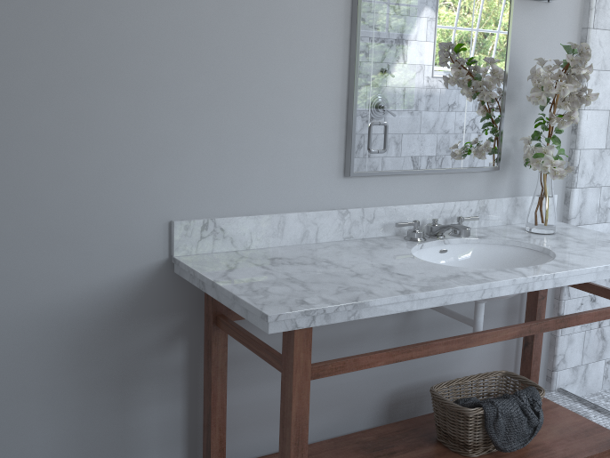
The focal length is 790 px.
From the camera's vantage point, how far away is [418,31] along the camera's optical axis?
2687 millimetres

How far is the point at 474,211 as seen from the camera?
9.80 ft

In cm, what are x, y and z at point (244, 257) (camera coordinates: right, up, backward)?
(-18, -9, -243)

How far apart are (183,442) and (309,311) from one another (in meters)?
0.89

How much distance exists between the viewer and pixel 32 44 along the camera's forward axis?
211 cm

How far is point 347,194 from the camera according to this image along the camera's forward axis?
270 centimetres

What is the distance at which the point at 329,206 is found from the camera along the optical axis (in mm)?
2678

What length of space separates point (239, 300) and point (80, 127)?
0.68 meters

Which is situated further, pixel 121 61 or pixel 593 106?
pixel 593 106

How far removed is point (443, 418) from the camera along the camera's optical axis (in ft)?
8.96

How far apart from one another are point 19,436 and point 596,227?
14.6 feet

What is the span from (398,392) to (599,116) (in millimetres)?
3686

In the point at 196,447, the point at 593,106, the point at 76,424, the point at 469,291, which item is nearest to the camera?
the point at 469,291

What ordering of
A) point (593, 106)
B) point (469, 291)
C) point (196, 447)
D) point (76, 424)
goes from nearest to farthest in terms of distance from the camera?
1. point (469, 291)
2. point (76, 424)
3. point (196, 447)
4. point (593, 106)

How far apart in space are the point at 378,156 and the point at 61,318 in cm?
115

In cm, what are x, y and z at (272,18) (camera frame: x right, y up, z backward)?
(-10, 65, -244)

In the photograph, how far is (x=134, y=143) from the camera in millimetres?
2301

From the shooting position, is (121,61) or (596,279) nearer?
(121,61)

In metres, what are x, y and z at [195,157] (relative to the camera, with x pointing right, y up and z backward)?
(-0.33, 0.21, -2.40)

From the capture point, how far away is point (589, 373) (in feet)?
18.3

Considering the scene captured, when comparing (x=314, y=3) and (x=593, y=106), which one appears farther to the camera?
(x=593, y=106)

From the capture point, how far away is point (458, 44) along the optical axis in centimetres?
278

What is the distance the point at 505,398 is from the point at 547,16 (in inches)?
57.8
